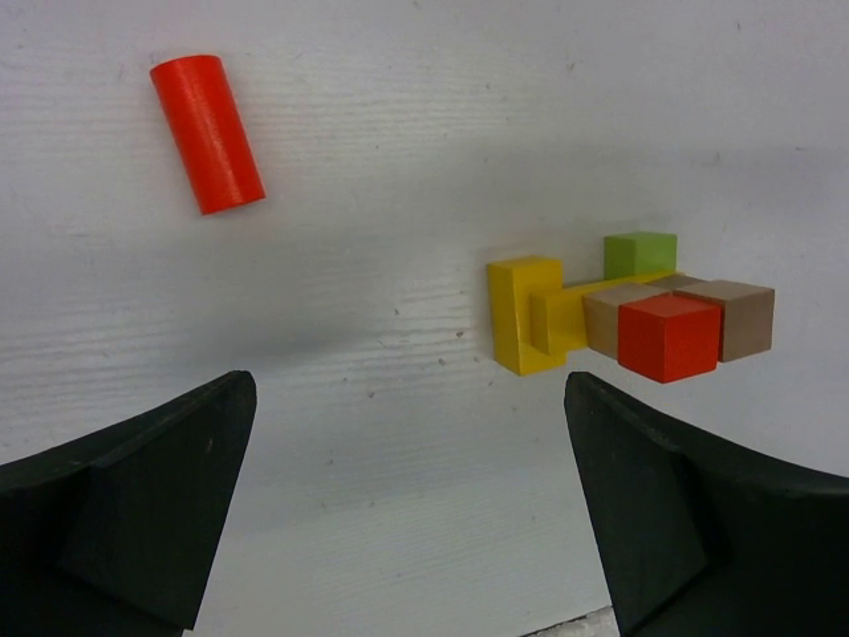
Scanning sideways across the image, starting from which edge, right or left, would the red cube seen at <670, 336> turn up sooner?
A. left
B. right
B. right
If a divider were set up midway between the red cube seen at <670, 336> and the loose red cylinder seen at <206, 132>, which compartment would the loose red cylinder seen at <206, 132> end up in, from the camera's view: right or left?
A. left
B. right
A. left
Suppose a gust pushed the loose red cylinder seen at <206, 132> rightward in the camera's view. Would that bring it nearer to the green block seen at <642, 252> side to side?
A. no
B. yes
B. yes
